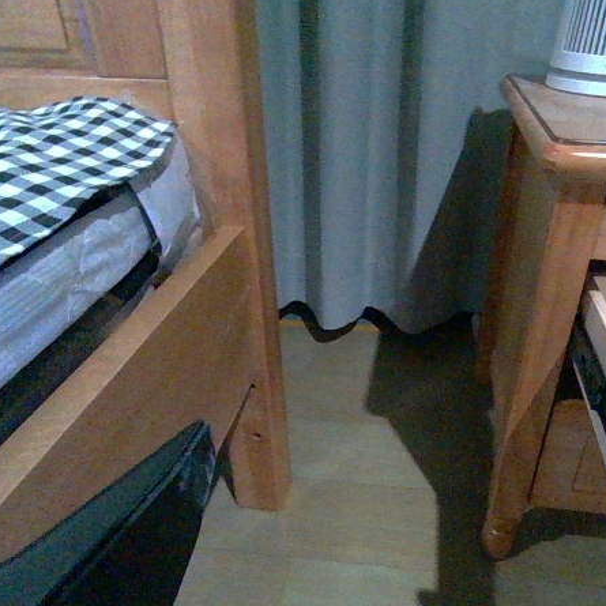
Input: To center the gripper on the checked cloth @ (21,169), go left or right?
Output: The answer is left.
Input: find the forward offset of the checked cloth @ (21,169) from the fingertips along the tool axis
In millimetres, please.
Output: 239 mm from the fingertips.
